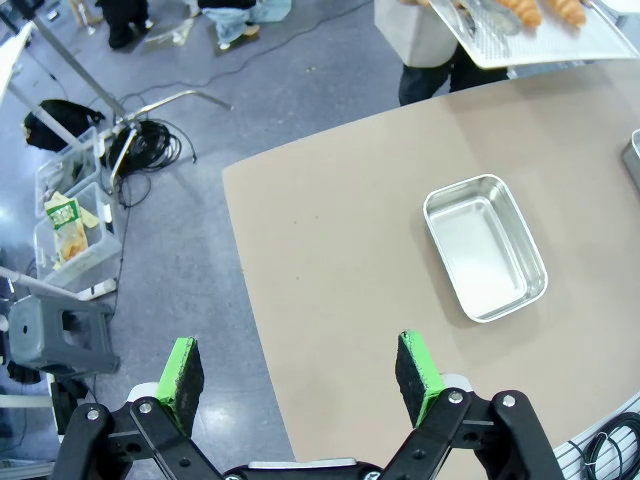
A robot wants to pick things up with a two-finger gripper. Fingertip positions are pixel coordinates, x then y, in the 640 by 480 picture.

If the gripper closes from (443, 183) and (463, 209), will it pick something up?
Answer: Yes

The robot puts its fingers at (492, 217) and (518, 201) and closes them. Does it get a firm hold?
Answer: Yes

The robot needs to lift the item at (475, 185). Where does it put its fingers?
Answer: [[491, 222], [521, 205]]

